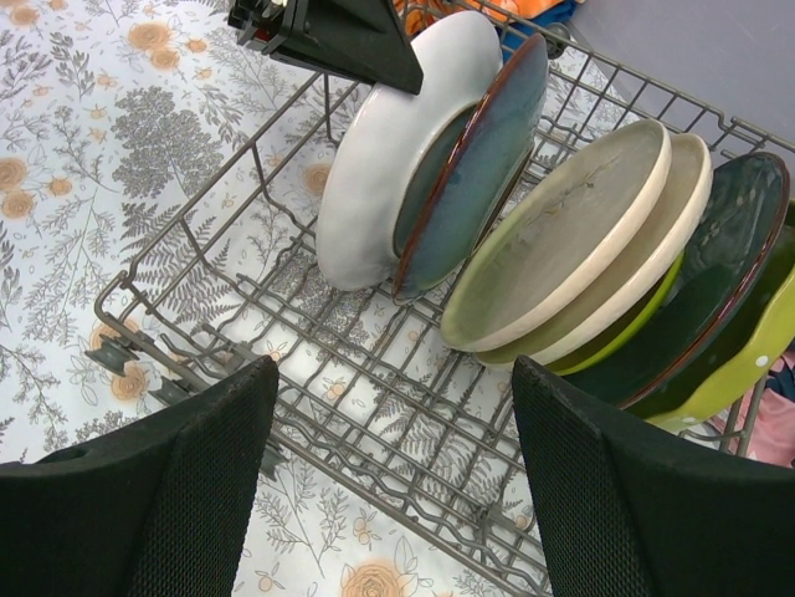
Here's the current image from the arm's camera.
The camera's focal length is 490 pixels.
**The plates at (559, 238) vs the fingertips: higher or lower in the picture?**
higher

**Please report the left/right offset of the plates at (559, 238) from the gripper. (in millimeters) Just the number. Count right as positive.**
111

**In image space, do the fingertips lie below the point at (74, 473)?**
no

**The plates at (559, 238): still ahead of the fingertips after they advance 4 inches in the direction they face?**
yes

